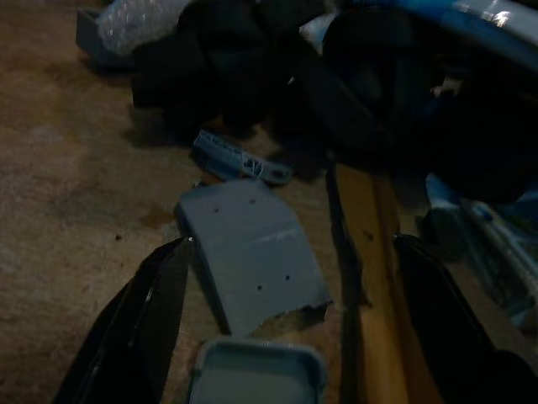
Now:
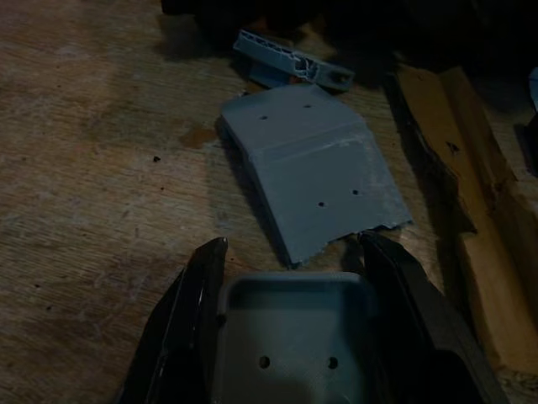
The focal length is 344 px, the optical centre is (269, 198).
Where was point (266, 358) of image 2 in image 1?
out of view
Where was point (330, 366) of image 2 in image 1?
out of view
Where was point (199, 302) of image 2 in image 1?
on the gripper
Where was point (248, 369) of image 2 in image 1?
out of view
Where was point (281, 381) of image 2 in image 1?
out of view
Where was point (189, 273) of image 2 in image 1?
on the gripper
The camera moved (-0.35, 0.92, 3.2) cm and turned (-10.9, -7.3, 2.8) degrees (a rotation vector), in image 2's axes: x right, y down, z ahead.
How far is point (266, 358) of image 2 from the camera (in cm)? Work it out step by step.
Match in image 1: out of view, so can't triangulate
Depth ≈ 9.3 cm
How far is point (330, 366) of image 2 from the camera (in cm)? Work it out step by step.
Match in image 1: out of view, so can't triangulate
Depth ≈ 9.2 cm
